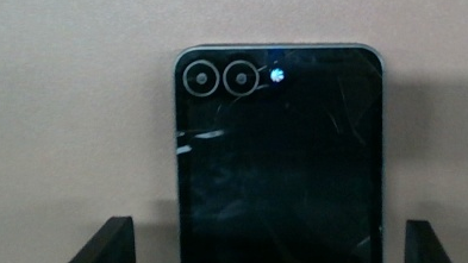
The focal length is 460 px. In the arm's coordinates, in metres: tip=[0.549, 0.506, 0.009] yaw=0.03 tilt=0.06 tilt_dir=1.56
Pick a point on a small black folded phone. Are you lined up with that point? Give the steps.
Small black folded phone: pixel (278, 169)
Going straight down, the gripper lands at: (273, 231)
Gap right in the image ~ 0.002 m
Gap up in the image ~ 0.023 m
Image right, in the arm's axes = (cos(yaw), sin(yaw)) = (cos(0.03), sin(0.03)) = (1.000, 0.030)
Image up, in the arm's axes = (-sin(yaw), cos(yaw)) = (-0.030, 1.000)
Move = gap right * image right + gap up * image up = 0.002 * (1.000, 0.030) + 0.023 * (-0.030, 1.000) = (0.001, 0.023) m
Goal = tip + move = (0.549, 0.506) + (0.001, 0.023) = (0.550, 0.529) m
Distance to move = sqrt(0.001**2 + 0.023**2) = 0.023 m
Lined up (within 0.02 m)? 0.023 >= 0.02, so no
